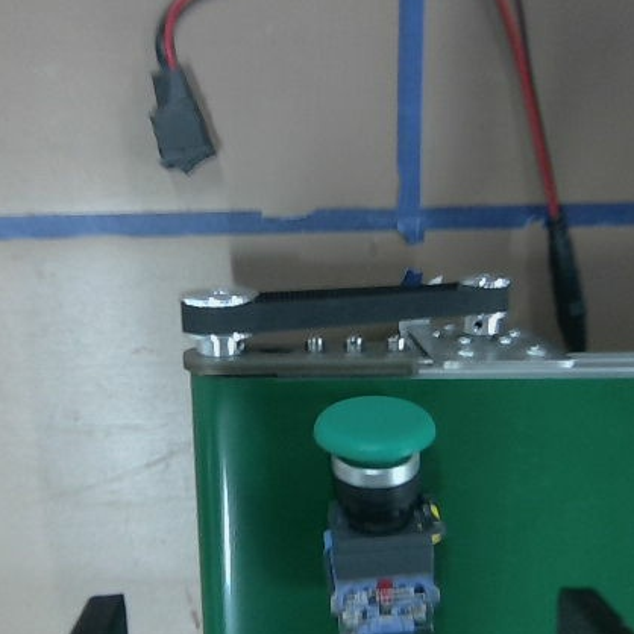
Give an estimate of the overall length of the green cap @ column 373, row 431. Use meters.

0.041 m

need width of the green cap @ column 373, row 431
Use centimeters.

2.5 cm

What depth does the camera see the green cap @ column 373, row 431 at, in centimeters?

23.4 cm

